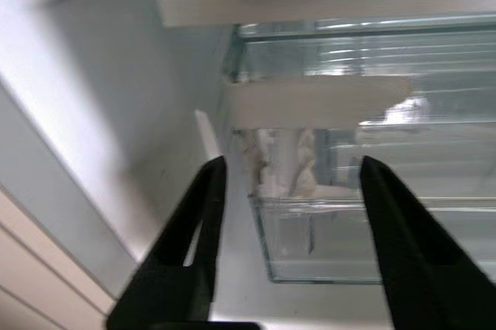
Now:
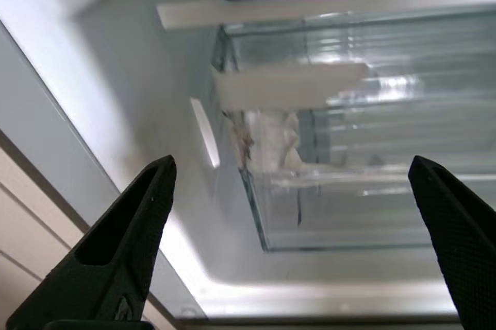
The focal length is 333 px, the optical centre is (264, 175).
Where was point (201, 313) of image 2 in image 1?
out of view
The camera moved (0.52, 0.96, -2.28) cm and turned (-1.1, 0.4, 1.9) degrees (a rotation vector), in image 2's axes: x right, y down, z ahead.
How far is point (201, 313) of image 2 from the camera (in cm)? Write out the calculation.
Same point in image 1: out of view, so can't triangulate
Estimated depth ≈ 25.4 cm
